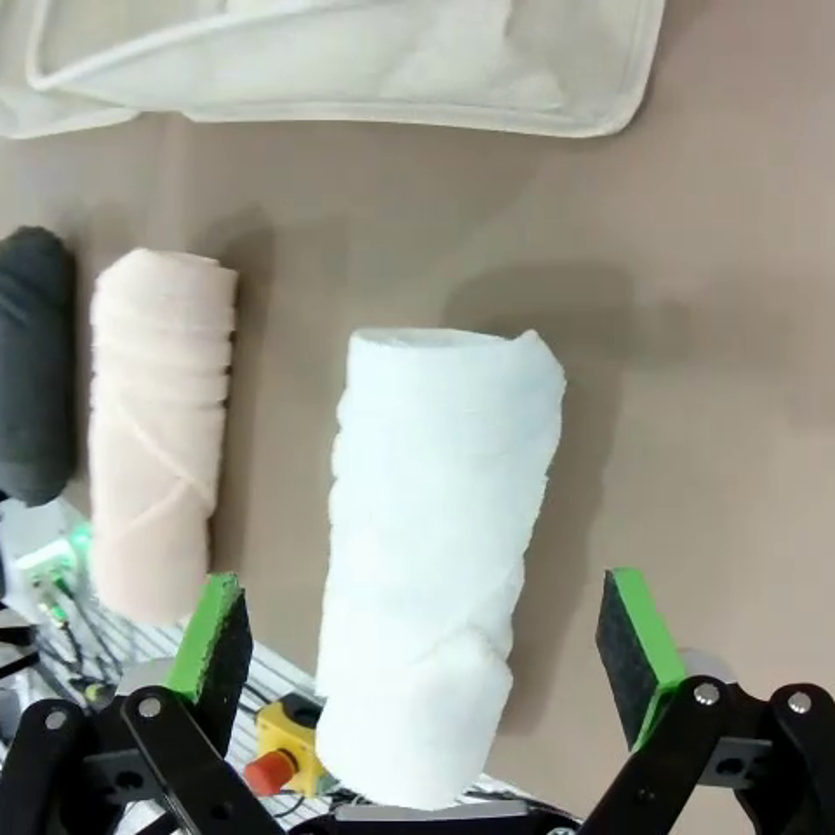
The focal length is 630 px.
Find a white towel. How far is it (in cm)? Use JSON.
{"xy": [451, 413], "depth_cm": 20.2}
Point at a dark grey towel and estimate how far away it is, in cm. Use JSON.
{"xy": [28, 444], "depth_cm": 40.9}
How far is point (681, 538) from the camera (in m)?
0.243
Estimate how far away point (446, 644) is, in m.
0.223
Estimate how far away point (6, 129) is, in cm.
37.2
